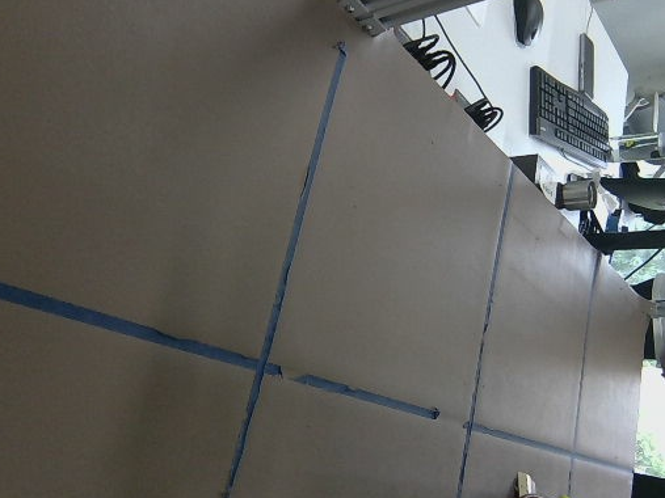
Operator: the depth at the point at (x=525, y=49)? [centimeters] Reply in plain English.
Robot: Around 119.9 cm.
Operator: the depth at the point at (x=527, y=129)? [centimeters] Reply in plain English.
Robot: Around 120.4 cm.
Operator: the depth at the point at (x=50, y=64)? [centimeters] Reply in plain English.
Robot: Around 41.0 cm.
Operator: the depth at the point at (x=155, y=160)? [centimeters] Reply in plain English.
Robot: Around 46.7 cm.
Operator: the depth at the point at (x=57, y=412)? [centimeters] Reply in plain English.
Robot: Around 41.2 cm.
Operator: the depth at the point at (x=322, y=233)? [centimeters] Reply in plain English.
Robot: Around 60.5 cm.
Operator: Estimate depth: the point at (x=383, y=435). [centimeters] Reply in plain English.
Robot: 67.6 cm or so.
